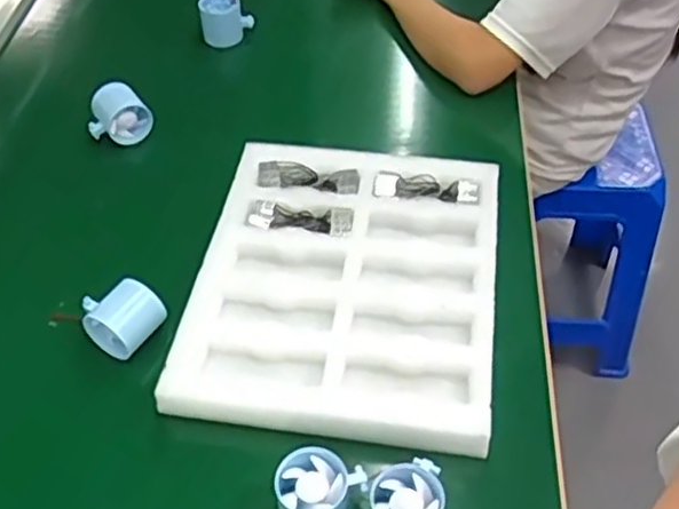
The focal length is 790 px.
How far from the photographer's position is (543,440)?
0.664 metres

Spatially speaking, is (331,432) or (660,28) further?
(660,28)

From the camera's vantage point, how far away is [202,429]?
68.5cm

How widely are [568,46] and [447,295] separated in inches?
18.50

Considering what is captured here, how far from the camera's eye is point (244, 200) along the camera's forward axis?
0.833m

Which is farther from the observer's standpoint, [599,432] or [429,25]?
[599,432]

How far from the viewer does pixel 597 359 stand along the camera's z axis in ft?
5.279

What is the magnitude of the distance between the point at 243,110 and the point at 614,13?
1.727 ft

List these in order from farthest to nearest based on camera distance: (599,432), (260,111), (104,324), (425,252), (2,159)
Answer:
(599,432), (260,111), (2,159), (425,252), (104,324)

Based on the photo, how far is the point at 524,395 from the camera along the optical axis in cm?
68.5

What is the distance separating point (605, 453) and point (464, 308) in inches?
45.25

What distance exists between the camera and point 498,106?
101.4 cm

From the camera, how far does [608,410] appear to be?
170.3cm

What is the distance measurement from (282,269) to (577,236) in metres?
1.272

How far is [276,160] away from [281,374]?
27.7cm

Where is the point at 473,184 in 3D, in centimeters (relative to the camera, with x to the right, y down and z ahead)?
(14.4, -7.5, 84.4)

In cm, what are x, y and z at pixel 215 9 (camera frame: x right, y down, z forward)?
(-17.0, -33.6, 108.1)

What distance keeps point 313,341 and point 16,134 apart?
0.461 metres

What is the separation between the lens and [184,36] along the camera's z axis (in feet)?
3.493

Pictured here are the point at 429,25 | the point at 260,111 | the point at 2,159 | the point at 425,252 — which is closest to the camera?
the point at 425,252

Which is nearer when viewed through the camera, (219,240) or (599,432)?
(219,240)

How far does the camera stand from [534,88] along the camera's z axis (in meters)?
1.164

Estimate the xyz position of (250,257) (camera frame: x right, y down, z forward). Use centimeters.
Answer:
(-8.9, 0.3, 78.7)
